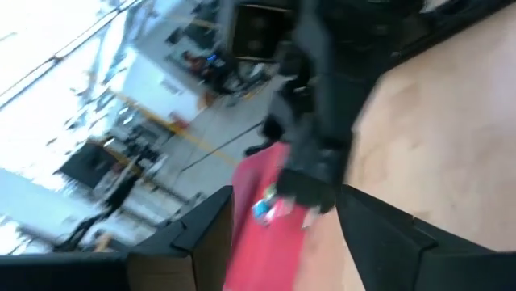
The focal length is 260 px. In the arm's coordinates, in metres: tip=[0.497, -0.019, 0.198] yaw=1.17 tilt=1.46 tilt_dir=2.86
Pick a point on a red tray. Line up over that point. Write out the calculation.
Red tray: pixel (264, 263)
Spot straight below the gripper: below the picture
Offset right in the picture: about -0.155 m
Offset up in the picture: about 0.129 m
Picture right, in the arm's axes = (cos(yaw), sin(yaw)) = (cos(1.17), sin(1.17)) = (0.390, 0.921)
Picture up, in the arm's axes = (-sin(yaw), cos(yaw)) = (-0.921, 0.390)
Move = offset right * picture right + offset up * picture up = -0.155 * (0.390, 0.921) + 0.129 * (-0.921, 0.390) = (-0.179, -0.092) m
Target = tip + move = (0.497, -0.019) + (-0.179, -0.092) = (0.318, -0.111) m
Length of the move = sqrt((-0.179)^2 + (-0.092)^2) = 0.201 m
Lined up to begin with (within 0.02 m)? 0.201 >= 0.02, so no
